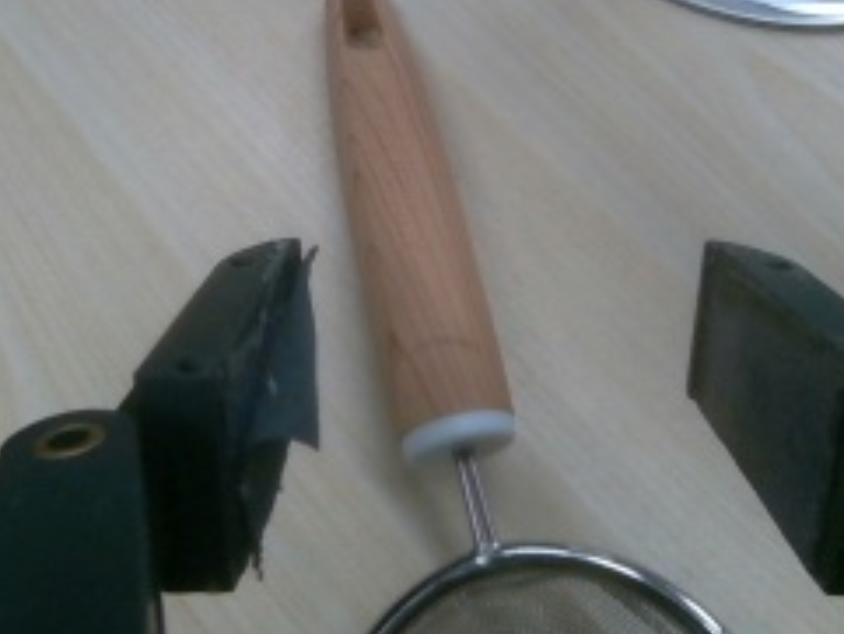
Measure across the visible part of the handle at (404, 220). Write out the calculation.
Physical size ≈ 2.2 cm
Edges: (356, 232), (461, 207)
Size in the image = √((461 - 356)² + (232 - 207)²) = 108 px
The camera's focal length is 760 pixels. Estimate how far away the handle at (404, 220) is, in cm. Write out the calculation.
Depth = focal length × physical size / size in the image = 760 × 2.2 / 108 = 15.5 cm
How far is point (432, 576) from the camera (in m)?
0.120
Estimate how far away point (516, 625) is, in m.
0.123
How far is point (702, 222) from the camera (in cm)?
17.6
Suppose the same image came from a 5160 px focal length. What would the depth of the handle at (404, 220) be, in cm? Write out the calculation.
Depth = focal length × physical size / size in the image = 5160 × 2.2 / 108 = 105.1 cm
